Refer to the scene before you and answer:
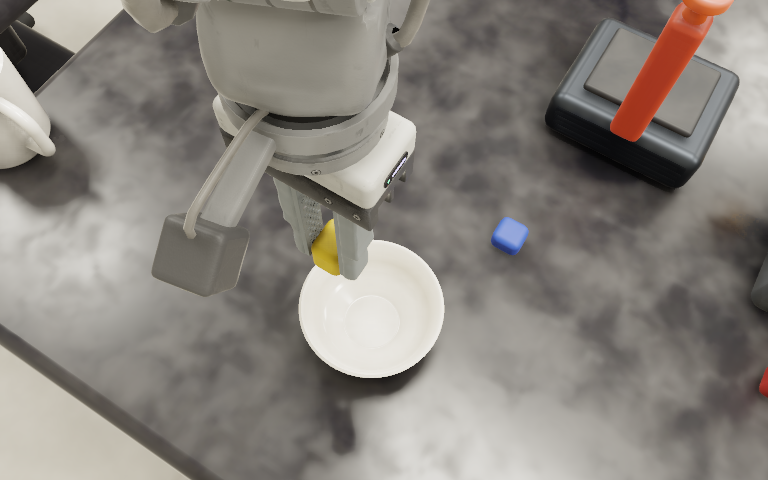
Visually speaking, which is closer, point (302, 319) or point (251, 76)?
point (251, 76)

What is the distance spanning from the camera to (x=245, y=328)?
540mm

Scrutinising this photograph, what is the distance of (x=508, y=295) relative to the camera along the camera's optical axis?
55.5cm

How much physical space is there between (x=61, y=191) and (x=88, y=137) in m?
0.059

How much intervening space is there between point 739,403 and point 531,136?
285 mm

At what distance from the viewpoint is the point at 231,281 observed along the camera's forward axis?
0.786ft

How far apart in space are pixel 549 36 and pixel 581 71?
99 mm

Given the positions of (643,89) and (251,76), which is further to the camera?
(643,89)

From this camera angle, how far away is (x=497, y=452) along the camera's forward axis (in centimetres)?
50.2

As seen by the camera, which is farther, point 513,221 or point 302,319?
point 513,221

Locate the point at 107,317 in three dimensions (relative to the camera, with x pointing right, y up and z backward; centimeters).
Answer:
(-22.6, -6.3, -54.2)

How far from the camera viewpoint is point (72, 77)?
0.643 m

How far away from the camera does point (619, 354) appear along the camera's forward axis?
0.535m

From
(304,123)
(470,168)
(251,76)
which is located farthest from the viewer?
(470,168)

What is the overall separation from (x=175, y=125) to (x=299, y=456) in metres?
0.325

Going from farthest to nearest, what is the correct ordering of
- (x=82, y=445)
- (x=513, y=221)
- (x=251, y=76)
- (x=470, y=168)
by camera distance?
(x=82, y=445) > (x=470, y=168) > (x=513, y=221) > (x=251, y=76)

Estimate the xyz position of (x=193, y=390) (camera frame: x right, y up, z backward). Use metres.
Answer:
(-0.149, -0.117, -0.518)

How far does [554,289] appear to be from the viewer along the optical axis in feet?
1.831

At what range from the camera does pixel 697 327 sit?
1.792 feet

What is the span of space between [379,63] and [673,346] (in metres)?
0.419

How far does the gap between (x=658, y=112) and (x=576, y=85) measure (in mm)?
73

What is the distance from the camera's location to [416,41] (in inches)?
26.34

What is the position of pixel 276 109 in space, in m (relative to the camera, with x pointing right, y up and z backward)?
(-0.037, 0.045, -0.228)
